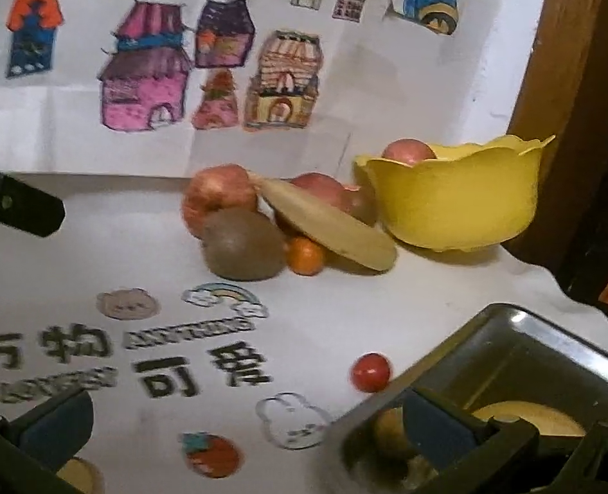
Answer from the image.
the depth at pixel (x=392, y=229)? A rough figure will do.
50 centimeters
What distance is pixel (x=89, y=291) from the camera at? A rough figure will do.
30 centimeters
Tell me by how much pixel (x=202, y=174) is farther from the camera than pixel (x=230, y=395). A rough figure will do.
13 centimeters
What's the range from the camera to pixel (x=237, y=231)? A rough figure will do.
35 centimeters
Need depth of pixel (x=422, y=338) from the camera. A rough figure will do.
36 centimeters
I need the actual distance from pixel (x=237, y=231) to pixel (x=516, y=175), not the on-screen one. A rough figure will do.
26 centimeters
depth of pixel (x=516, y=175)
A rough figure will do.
41 centimeters
